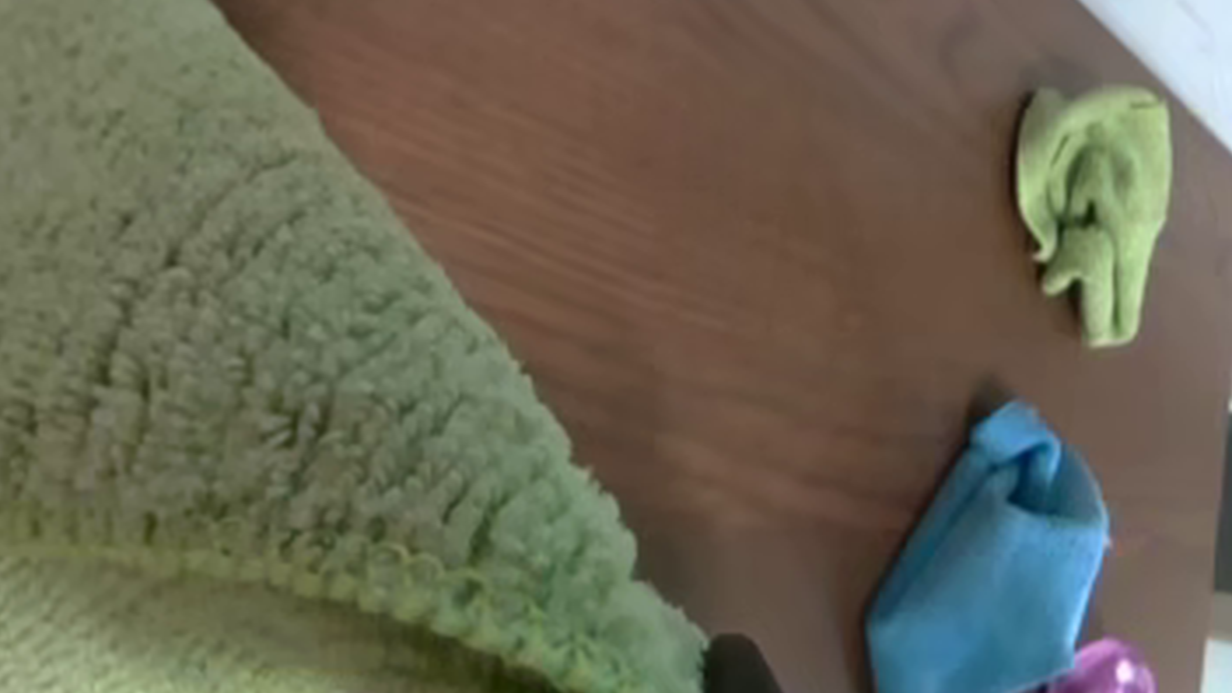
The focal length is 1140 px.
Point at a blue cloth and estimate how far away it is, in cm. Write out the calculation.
Location: (985, 589)
Edges: (907, 539), (1077, 643)
Apparent size = √((1077 − 907)² + (643 − 539)²) = 199 px
Real size ≈ 9.4 cm
Distance from the camera = focal length × real size ÷ apparent size = 1140 × 9.4 ÷ 199 = 53.8 cm
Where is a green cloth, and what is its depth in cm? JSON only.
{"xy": [1093, 169], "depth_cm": 66.7}
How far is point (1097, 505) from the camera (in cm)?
63.2
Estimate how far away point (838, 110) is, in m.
0.534
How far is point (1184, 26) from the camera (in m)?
0.761
